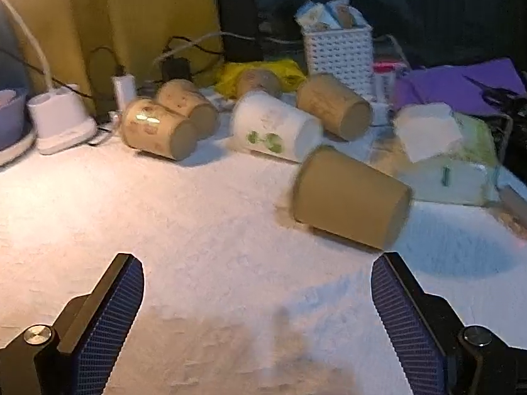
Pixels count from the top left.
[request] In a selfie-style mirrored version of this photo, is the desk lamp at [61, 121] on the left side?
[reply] No.
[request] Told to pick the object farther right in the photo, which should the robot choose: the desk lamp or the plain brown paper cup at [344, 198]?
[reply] The plain brown paper cup.
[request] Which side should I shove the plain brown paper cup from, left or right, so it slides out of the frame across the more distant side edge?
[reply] Right.
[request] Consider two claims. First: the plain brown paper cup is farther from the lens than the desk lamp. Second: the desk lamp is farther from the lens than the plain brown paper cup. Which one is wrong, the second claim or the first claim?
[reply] The first claim.
